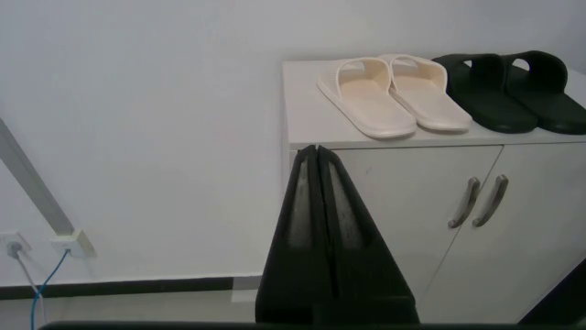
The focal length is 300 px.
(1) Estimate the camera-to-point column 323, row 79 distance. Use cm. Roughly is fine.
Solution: 37 cm.
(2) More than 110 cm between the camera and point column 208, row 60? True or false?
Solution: False.
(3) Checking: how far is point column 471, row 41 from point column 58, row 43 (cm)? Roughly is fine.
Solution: 64 cm.
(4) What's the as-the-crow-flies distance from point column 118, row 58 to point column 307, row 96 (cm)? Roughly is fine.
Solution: 31 cm.
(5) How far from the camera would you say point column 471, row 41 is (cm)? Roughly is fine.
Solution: 49 cm.
